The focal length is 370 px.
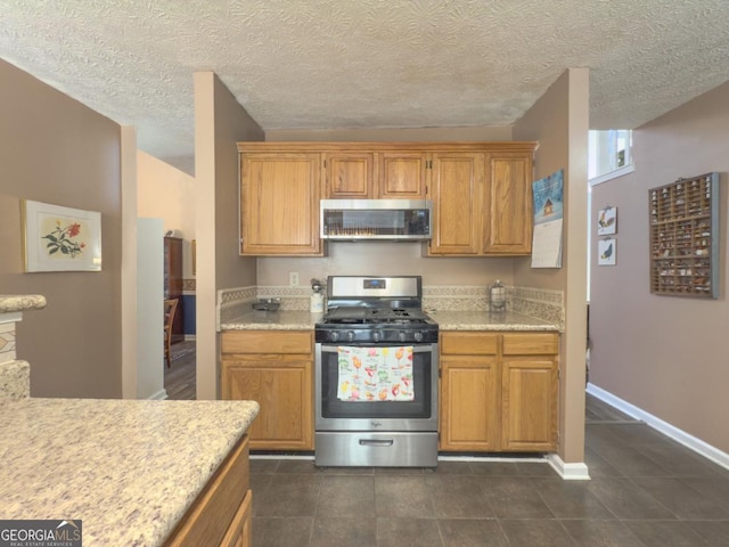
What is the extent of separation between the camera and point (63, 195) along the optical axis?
2342mm

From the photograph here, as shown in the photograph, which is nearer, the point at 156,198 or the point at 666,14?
the point at 666,14

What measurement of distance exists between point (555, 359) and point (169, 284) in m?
5.56

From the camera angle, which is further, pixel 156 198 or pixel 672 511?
pixel 156 198

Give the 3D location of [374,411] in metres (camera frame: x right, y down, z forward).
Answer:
(0.06, 0.89, 2.34)

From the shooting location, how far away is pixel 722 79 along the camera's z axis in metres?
2.33

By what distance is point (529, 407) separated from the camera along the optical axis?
235 cm

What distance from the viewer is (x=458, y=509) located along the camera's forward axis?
1.94m

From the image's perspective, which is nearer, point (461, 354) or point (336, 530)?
point (336, 530)

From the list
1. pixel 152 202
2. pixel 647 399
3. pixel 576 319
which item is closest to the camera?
pixel 576 319

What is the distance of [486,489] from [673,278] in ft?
6.77

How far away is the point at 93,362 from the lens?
2.64 m

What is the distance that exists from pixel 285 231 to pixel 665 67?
8.59ft

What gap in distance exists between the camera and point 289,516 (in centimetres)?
189

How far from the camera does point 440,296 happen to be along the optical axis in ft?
10.1

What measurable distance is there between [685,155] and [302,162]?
2.78 metres

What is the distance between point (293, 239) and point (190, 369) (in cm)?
284

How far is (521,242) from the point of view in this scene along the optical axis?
105 inches

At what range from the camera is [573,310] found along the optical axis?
2234mm

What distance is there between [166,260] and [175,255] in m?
0.31

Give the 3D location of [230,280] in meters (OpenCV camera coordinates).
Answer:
(-0.94, 0.05, 2.57)

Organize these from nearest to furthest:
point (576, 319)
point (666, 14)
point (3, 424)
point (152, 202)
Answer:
point (3, 424)
point (666, 14)
point (576, 319)
point (152, 202)

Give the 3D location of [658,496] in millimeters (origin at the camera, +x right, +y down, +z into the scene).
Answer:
(1649, 1247, 2045)
